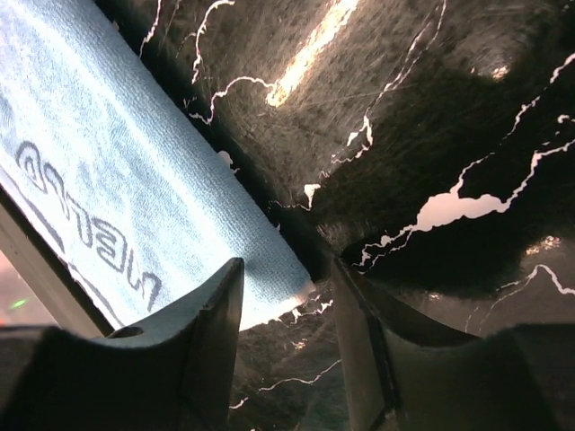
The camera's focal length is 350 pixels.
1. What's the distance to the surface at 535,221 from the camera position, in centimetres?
roughly 10.2 cm
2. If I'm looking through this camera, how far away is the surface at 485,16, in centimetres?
roughly 8.8 cm
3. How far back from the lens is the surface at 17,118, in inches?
roughly 9.7 in
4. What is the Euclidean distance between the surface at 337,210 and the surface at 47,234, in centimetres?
roughly 30.8 cm
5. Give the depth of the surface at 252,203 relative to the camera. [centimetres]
roughly 16.0 cm
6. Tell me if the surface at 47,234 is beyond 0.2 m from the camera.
yes
